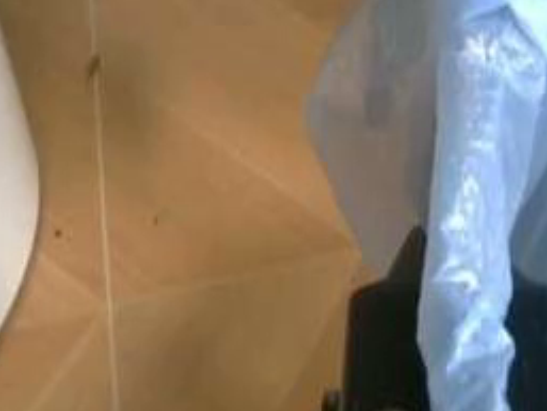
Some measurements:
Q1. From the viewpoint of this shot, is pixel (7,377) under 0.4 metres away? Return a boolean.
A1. false

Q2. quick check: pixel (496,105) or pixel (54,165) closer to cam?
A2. pixel (496,105)

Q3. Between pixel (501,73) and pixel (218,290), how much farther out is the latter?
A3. 0.432 metres

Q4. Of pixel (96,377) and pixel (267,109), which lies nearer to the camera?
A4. pixel (96,377)

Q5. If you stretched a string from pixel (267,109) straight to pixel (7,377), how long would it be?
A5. 0.260 metres

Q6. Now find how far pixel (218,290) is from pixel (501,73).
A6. 0.443 metres

